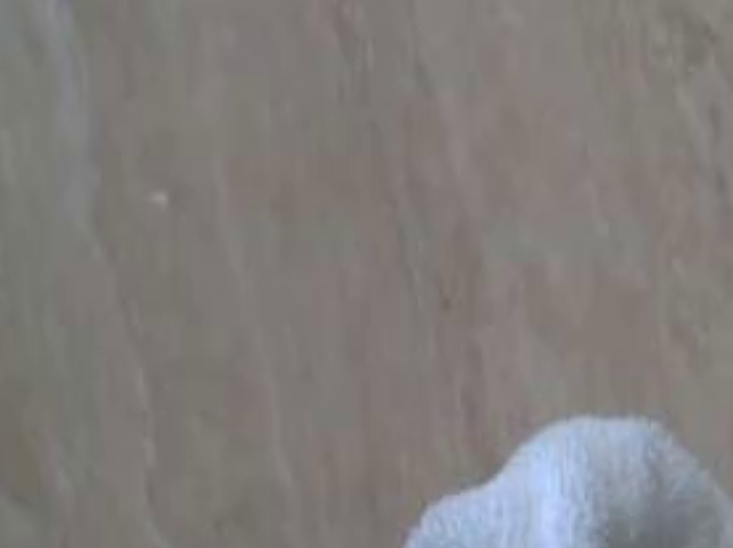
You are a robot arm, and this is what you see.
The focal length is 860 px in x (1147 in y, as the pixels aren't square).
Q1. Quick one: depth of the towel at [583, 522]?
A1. 17.5 cm

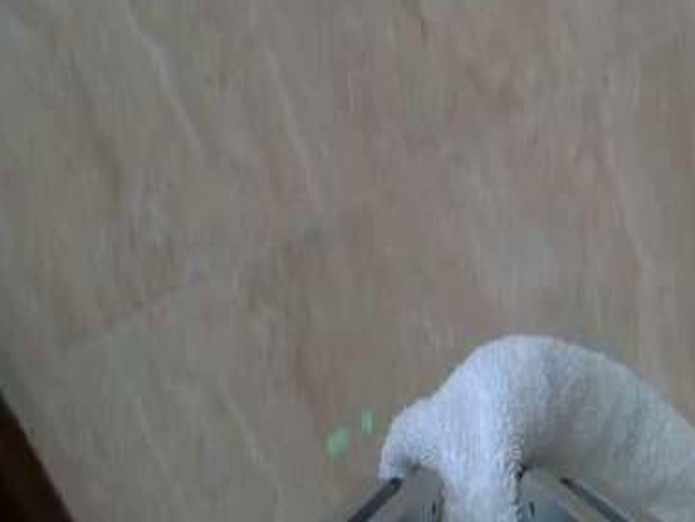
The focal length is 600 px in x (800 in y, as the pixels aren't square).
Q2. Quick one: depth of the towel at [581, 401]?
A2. 18.0 cm

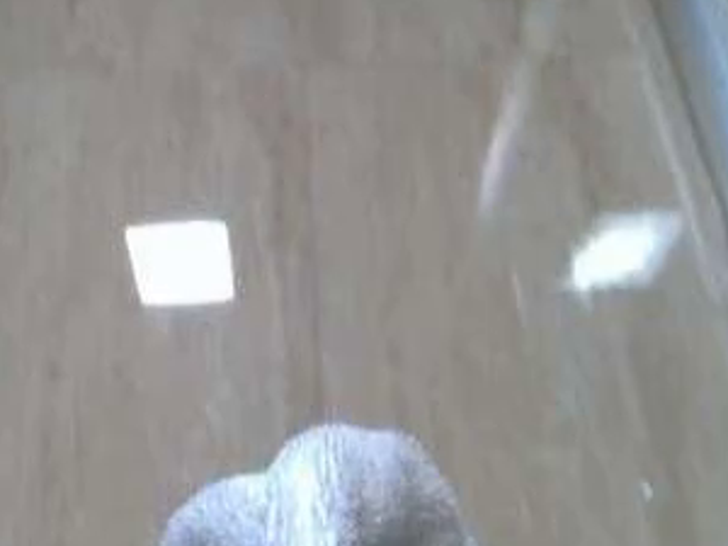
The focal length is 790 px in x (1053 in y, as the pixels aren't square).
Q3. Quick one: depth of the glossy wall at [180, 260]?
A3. 43.1 cm

